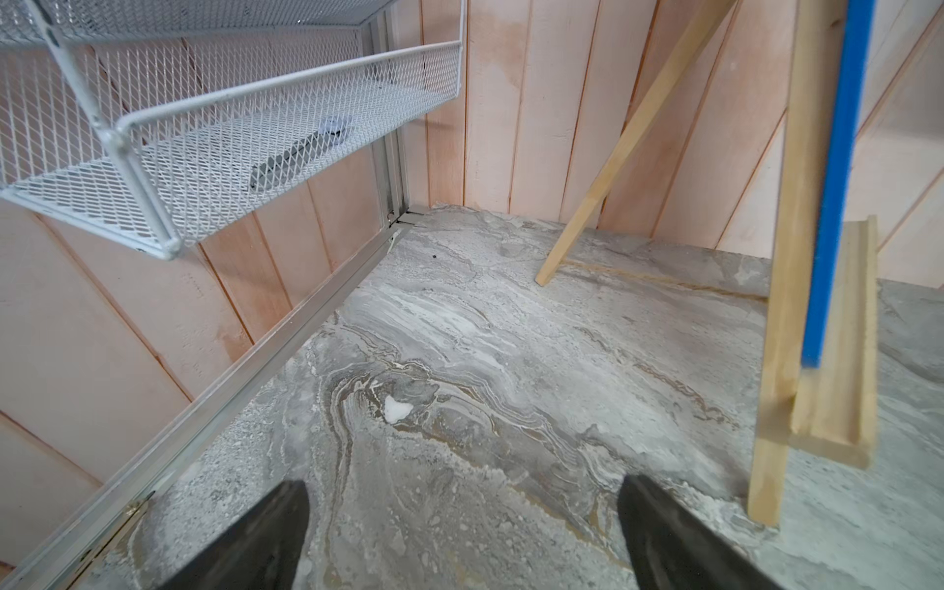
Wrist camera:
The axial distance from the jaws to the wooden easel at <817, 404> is 0.04 m.
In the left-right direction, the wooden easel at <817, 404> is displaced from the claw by 0.15 m to the right.
